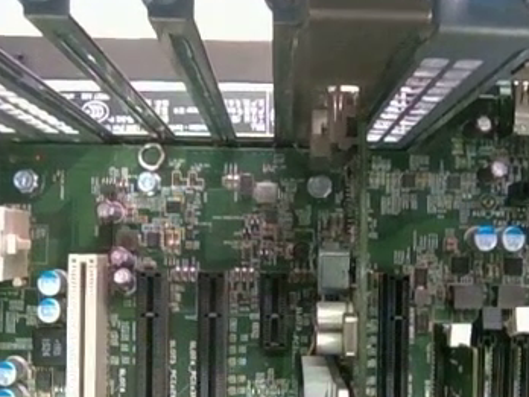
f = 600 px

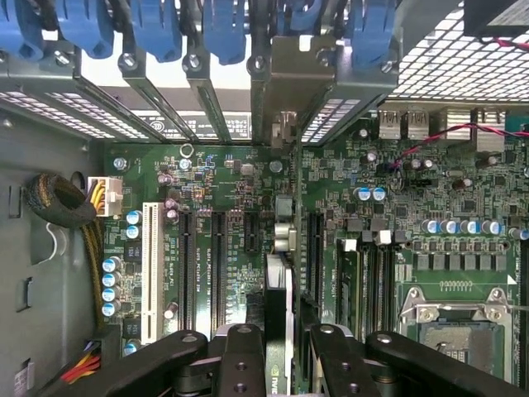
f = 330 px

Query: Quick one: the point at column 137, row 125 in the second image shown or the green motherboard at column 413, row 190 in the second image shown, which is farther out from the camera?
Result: the green motherboard at column 413, row 190 in the second image shown
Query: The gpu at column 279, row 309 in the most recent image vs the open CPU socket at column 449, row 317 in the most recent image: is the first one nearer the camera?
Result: yes
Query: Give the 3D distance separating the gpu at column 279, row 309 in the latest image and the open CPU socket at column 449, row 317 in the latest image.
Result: 14.9 cm
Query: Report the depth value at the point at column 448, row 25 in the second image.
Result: 10.5 cm
